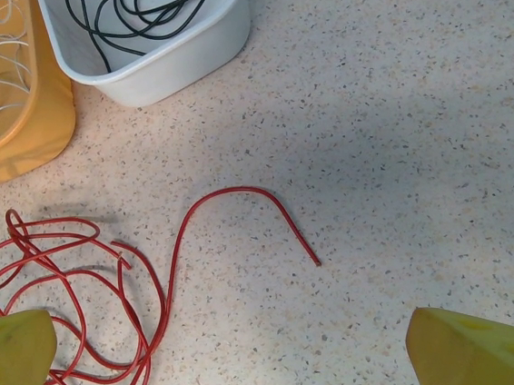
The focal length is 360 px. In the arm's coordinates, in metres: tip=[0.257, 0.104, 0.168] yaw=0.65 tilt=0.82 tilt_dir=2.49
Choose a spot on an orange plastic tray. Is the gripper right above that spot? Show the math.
Orange plastic tray: pixel (34, 132)
Spot straight below the gripper: (292, 320)
Error right in the picture ≈ -0.186 m
Error up in the picture ≈ 0.142 m
Picture right, in the arm's axes = (cos(yaw), sin(yaw)) = (cos(0.65), sin(0.65)) = (0.796, 0.605)
Picture up, in the arm's axes = (-sin(yaw), cos(yaw)) = (-0.605, 0.796)
Move = error right × picture right + error up × picture up = -0.186 × (0.796, 0.605) + 0.142 × (-0.605, 0.796) = (-0.234, 0.001) m
Goal = tip + move = (0.257, 0.104) + (-0.234, 0.001) = (0.023, 0.105) m
Distance to move = √((-0.234)² + 0.001²) = 0.234 m
Lined up (within 0.02 m)? 0.234 ≥ 0.02, so no
